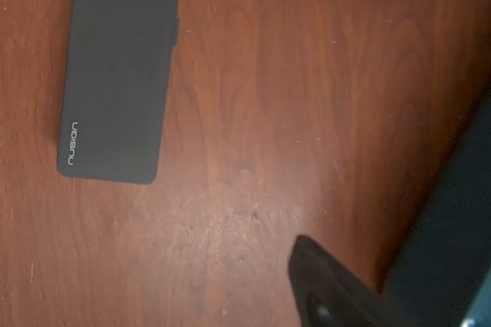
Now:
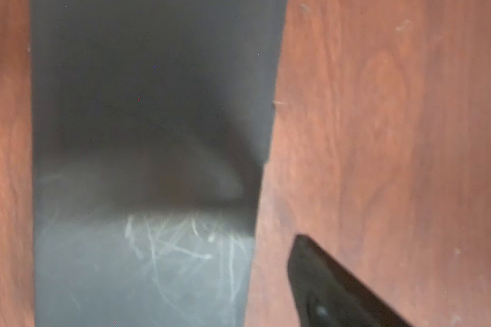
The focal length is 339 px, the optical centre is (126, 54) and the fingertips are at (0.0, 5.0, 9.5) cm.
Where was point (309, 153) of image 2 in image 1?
[203, 60]
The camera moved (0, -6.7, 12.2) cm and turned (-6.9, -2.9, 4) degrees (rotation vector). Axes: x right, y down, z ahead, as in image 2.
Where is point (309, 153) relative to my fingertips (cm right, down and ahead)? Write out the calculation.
Same point in image 1: (203, 60)
Lens distortion: small
Corrected for the turn = (203, 60) rotated by (6.9, 2.9, -4) degrees = (221, 13)
Parallax in y = 13 − 153 = -140 px
Pixels from centre = 13 − 54 = -41 px
Depth = (focal length × move down − pixels from centre × move ahead) / parallax = (339 × (-6.7) − (-41) × 12.2) / (-140) = (-2271.3 − (-500.2)) / (-140) = -1771.1 / (-140) = 12.7 cm
Right of the camera ≈ 6.9 cm
Down from the camera ≈ 3.4 cm
From the fingertips = (right, down, depth) − fingertips = (6.9, 3.4, 12.7) − (0.0, 5.0, 9.5) = (6.9, -1.6, 3.2) cm
Between the fingers? no
